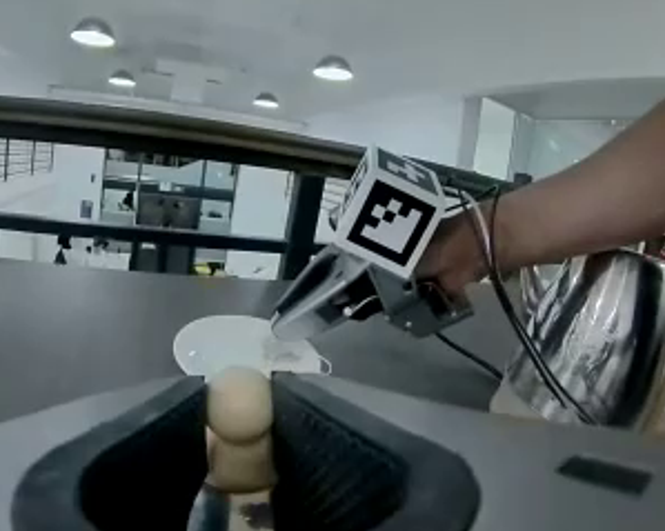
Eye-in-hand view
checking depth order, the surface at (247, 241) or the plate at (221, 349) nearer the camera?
Should be the plate at (221, 349).
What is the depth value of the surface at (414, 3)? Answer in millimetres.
The surface at (414, 3) sits about 3692 millimetres away.
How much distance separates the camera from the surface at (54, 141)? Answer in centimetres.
It's 42.2 centimetres away.
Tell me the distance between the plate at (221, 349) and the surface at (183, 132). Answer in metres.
Just about 0.397 metres.
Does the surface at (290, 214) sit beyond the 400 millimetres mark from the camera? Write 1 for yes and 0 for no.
1
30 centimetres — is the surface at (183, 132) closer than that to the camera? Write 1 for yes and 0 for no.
0
